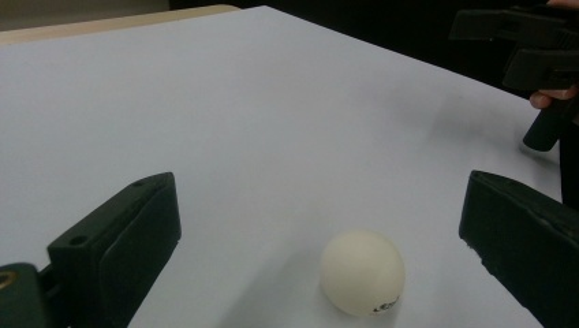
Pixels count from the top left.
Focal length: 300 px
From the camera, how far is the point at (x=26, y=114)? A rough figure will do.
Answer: Maybe 224mm.
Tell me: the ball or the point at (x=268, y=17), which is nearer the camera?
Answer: The ball is closer.
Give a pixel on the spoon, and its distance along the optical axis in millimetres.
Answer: I don't see the spoon anywhere in the frame.
